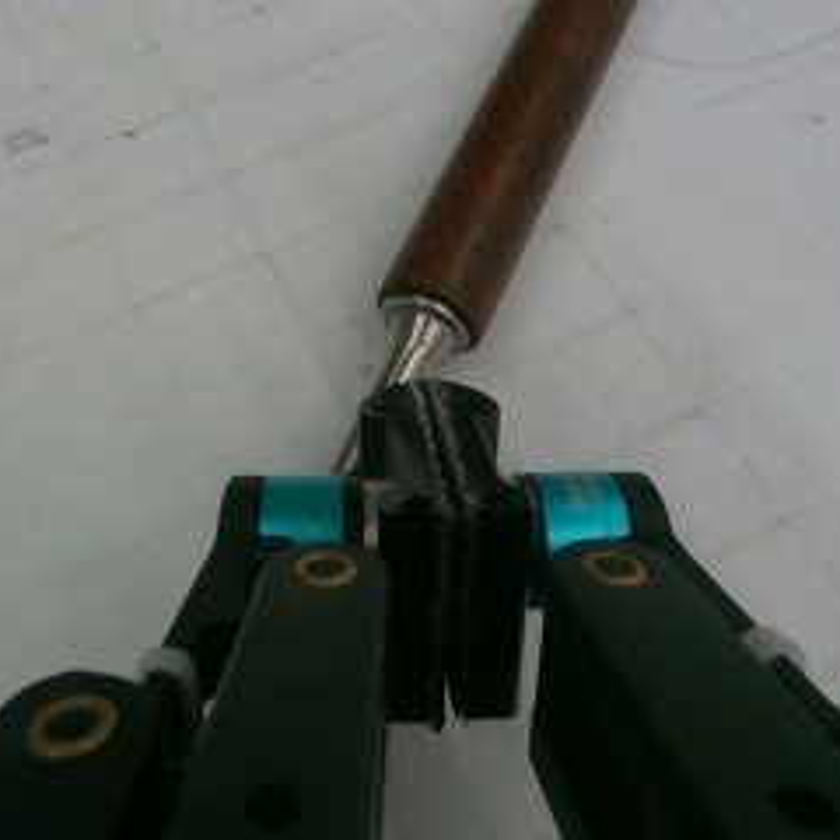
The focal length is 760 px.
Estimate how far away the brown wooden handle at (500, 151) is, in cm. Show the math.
Actual size: about 1.4 cm
Endpoints: (466, 134), (554, 178)
Size in the image = sqrt((554 - 466)^2 + (178 - 134)^2) = 98 px
Distance = focal length * actual size / size in the image = 760 * 1.4 / 98 = 10.9 cm
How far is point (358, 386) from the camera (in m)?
0.120
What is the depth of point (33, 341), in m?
0.127
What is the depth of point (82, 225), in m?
0.137
